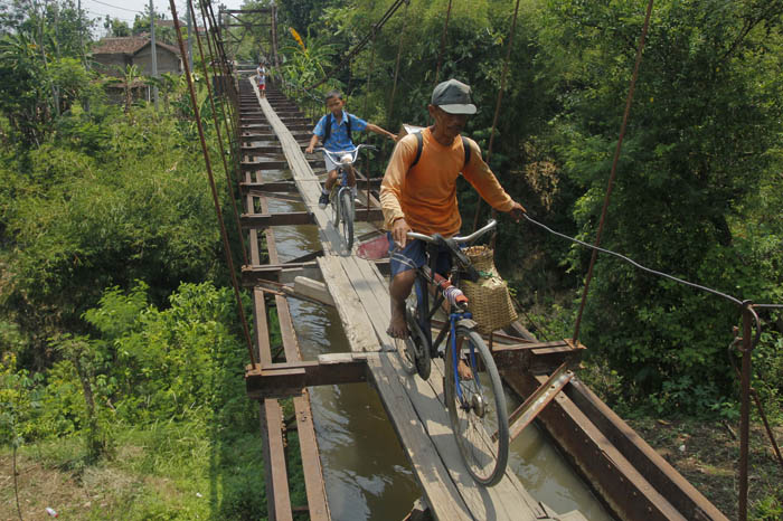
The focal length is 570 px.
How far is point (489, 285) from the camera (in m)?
2.578
